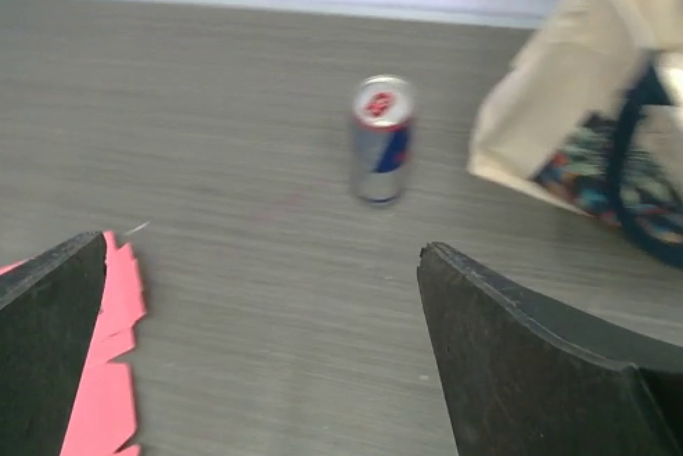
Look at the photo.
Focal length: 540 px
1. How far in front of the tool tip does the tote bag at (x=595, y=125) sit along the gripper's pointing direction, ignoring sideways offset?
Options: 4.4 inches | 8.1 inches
8.1 inches
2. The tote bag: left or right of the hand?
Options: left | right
right
